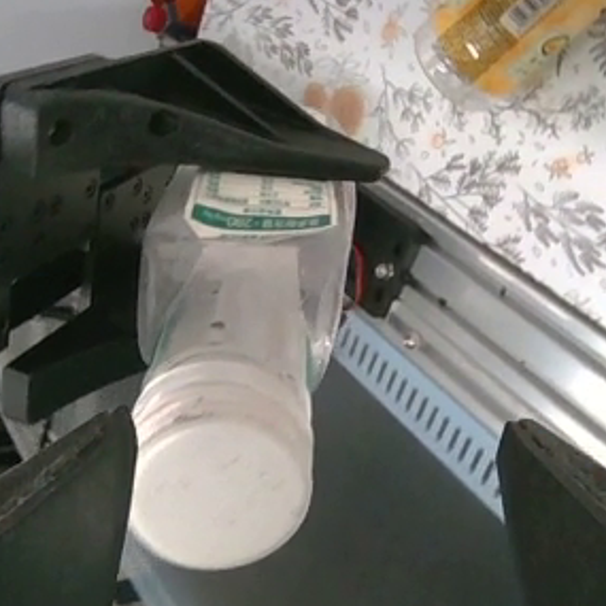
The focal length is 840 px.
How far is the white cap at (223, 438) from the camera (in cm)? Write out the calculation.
True span ≈ 4.2 cm
Opposite edges: (218, 569), (226, 367)
Apparent span = sqrt((226 - 218)^2 + (569 - 367)^2) = 202 px
Distance from the camera = focal length * true span / apparent span = 840 * 4.2 / 202 = 17.5 cm
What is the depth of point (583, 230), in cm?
45.7
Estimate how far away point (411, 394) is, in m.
0.56
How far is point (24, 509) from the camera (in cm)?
9.7
